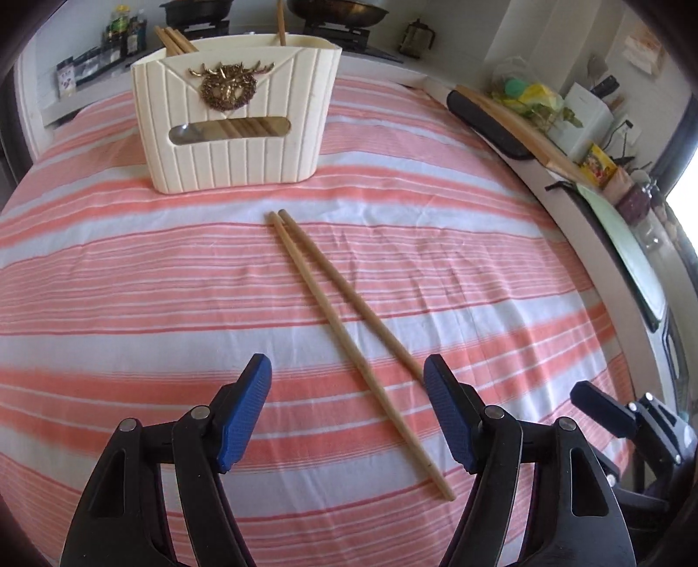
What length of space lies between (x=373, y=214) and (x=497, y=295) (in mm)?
130

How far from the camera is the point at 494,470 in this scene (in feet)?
0.160

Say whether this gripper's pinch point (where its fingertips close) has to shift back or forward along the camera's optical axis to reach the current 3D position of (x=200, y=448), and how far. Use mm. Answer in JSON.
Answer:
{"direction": "back", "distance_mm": 74}

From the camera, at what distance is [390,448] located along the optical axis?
130mm

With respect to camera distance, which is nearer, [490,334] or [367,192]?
[490,334]

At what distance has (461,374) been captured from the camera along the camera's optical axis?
165 mm

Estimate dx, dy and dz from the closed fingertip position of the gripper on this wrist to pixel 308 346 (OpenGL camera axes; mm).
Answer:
(-22, 2, -23)

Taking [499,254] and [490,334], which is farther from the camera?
[499,254]

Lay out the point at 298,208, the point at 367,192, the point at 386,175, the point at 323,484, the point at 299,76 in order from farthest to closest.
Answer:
the point at 386,175, the point at 367,192, the point at 298,208, the point at 299,76, the point at 323,484

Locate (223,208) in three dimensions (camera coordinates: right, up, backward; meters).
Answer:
(-0.098, 0.064, -0.192)

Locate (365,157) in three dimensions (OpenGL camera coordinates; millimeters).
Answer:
(21, 142, -268)

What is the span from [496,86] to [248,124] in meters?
0.842

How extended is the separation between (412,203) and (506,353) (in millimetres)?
160

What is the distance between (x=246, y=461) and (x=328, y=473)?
43 mm

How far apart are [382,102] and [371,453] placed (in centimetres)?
51.6

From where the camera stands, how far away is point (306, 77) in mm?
143

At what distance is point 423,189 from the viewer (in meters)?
0.263

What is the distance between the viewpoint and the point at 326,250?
19.2cm

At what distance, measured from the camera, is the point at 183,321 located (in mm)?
141

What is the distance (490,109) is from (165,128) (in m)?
0.537

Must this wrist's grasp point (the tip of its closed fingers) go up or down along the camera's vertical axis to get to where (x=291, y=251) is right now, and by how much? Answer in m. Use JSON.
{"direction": "up", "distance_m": 0.060}

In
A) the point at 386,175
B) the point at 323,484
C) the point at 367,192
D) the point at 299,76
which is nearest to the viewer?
the point at 323,484

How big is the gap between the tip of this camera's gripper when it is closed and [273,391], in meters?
0.044

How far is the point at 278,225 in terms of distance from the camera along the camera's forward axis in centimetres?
19.0

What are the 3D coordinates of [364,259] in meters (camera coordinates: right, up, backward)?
(0.013, 0.022, -0.196)

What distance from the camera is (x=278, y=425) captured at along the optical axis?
0.411 ft

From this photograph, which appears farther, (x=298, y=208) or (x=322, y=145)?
(x=322, y=145)
